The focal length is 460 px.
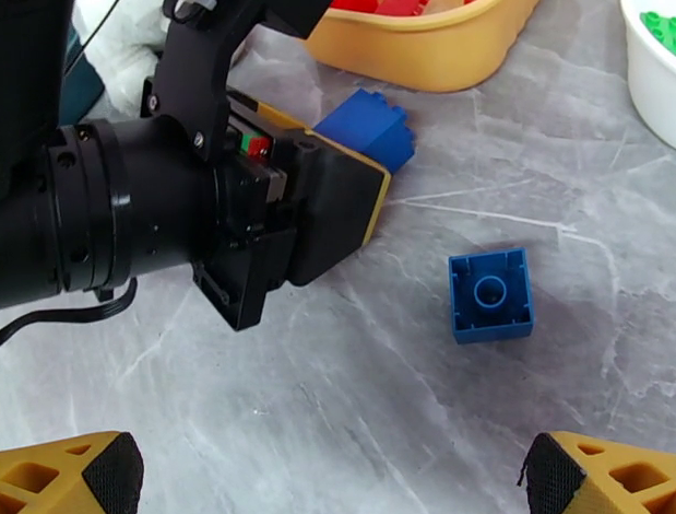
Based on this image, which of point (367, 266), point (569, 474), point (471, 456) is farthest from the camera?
point (367, 266)

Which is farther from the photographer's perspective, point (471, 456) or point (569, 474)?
point (471, 456)

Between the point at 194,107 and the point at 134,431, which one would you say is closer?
the point at 194,107

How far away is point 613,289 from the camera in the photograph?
17.3 cm

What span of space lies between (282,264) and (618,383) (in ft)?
0.471

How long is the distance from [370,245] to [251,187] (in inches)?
3.81

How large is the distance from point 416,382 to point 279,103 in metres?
0.193

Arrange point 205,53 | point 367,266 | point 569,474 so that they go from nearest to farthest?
point 569,474, point 205,53, point 367,266

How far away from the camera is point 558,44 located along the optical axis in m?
0.231

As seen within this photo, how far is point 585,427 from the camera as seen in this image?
156 millimetres

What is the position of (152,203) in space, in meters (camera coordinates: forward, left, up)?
(0.133, 0.057, 0.016)

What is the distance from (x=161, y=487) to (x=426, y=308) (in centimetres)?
16.4

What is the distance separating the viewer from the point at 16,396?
269mm

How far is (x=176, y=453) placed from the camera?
0.211 meters

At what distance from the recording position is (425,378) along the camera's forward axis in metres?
0.188

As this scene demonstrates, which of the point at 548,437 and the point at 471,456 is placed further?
the point at 471,456

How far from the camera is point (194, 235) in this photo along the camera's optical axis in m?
0.149

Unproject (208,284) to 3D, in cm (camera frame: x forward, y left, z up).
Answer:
(17.0, 4.9, -1.1)

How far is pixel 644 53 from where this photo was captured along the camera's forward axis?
5.84 inches

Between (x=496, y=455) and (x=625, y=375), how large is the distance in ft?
0.207

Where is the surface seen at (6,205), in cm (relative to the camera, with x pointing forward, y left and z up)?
(10.1, 9.2, 1.3)

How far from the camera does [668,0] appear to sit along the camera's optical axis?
21.1 centimetres

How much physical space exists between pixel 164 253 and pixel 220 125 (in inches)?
1.79
